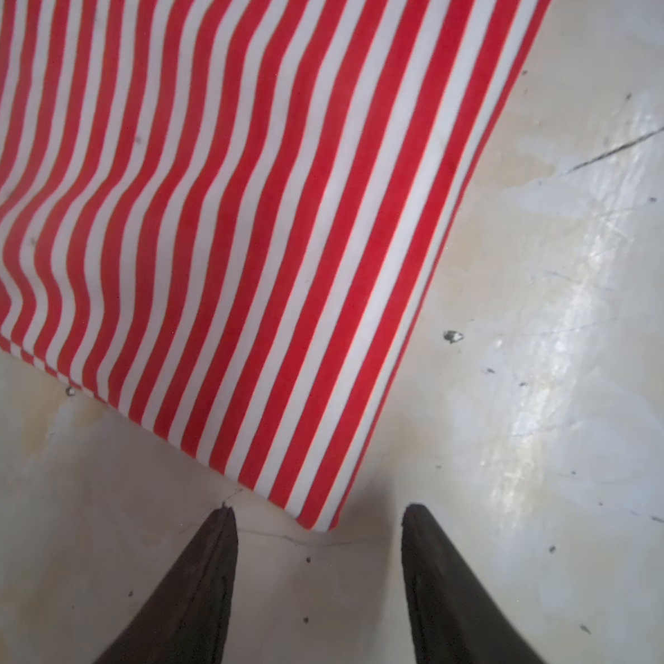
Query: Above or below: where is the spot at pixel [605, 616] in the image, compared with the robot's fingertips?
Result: below
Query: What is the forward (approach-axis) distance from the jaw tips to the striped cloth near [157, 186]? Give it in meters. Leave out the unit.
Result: 0.059
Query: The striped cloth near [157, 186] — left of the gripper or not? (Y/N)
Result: Y
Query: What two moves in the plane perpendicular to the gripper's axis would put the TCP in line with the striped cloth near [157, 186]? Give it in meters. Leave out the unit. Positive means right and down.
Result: -0.047, -0.071
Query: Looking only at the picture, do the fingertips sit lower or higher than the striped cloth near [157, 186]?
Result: lower
